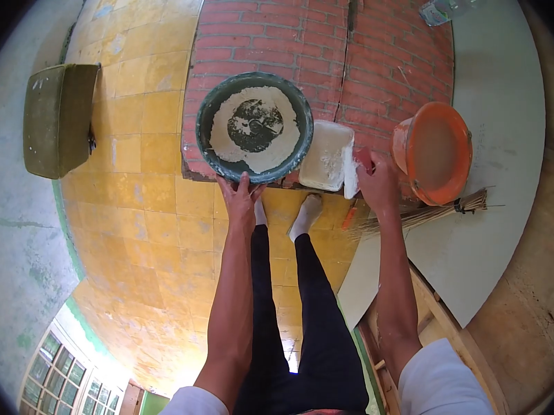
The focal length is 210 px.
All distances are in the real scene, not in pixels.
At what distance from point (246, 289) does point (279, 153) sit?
12.77 inches

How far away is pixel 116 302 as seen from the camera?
1.220 metres

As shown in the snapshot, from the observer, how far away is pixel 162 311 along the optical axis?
1.264 m

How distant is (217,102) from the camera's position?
429 mm

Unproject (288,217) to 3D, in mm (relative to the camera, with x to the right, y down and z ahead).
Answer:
(56, 51, 1047)

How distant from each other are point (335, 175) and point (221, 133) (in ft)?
1.008

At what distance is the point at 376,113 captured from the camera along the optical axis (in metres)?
0.499

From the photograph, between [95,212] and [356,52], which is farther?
[95,212]

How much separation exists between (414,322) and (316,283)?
0.415 meters

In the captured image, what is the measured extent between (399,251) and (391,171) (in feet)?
0.493

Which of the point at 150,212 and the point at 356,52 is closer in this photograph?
the point at 356,52

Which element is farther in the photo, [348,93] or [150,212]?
[150,212]

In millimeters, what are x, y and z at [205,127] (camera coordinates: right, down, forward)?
(-165, -185, 446)

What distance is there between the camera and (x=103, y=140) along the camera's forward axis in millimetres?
794

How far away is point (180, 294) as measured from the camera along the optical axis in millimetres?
1200

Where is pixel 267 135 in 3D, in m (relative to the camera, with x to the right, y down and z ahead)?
(-0.025, -0.178, 0.505)

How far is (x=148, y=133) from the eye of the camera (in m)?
0.838

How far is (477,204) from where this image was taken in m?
0.370

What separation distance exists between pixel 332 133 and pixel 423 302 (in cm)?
64.6

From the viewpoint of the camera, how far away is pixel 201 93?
0.463 meters

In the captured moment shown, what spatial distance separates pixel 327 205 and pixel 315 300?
518 millimetres
